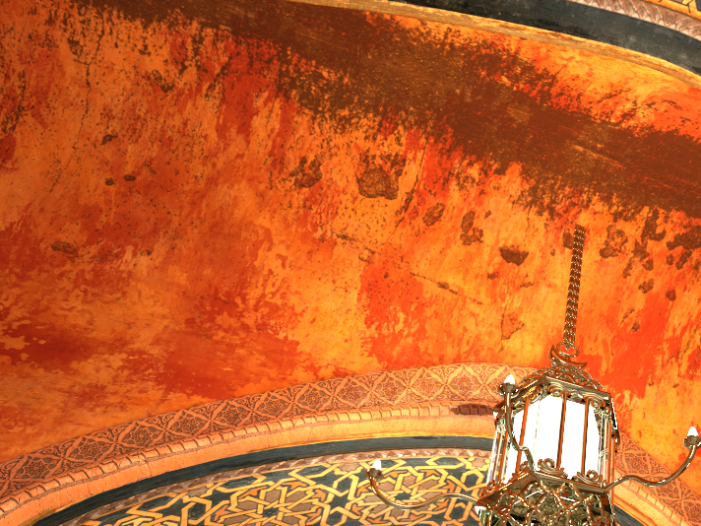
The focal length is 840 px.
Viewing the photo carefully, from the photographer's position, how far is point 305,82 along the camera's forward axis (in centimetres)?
443

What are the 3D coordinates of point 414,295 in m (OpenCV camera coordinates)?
(0.33, 0.17, 4.53)

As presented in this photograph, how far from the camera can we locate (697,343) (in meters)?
4.40

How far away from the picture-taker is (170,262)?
4594 mm

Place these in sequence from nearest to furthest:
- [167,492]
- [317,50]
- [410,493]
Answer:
1. [167,492]
2. [317,50]
3. [410,493]

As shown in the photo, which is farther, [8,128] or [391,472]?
[8,128]

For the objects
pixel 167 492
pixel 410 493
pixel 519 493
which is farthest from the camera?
pixel 410 493

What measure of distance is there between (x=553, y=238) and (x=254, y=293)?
5.09 ft

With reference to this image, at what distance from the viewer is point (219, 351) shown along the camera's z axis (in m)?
4.41

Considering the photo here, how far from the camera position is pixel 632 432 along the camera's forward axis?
14.0 feet

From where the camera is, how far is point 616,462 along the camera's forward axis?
4.13 m

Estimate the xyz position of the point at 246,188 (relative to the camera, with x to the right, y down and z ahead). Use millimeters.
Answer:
(-505, -367, 4665)

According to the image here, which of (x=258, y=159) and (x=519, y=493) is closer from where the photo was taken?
(x=519, y=493)

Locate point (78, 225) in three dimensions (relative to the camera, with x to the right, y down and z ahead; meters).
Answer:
(-1.27, -0.16, 4.66)

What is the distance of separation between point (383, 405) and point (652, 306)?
156 cm

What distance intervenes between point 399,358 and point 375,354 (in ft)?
0.40

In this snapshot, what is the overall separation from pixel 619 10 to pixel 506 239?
1779mm

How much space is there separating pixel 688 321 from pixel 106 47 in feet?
10.6

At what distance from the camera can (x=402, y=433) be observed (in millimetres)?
4225

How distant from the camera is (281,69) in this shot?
442 centimetres

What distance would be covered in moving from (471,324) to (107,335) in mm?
1711

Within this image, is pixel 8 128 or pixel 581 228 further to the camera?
pixel 8 128

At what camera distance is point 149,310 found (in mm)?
4503
